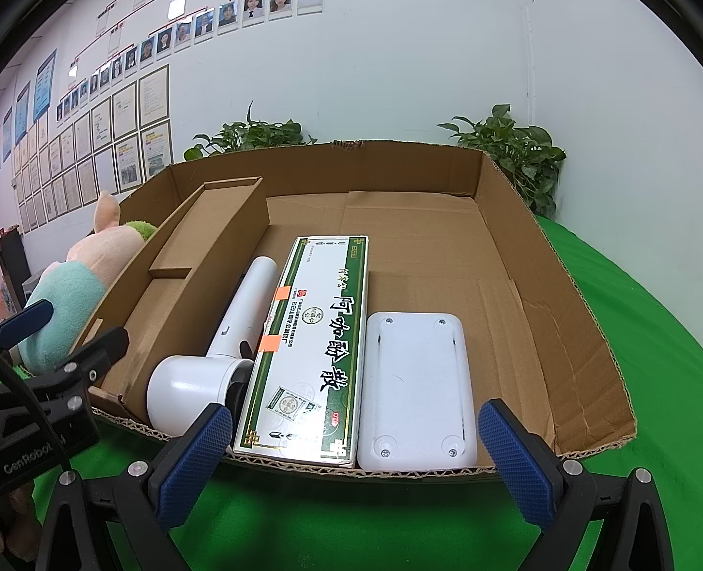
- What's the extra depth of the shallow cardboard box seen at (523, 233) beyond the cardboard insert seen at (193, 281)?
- 1.7 in.
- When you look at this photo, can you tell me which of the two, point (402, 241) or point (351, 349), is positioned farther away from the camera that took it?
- Point (402, 241).
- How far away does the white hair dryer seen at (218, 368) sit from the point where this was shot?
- 5.4 in.
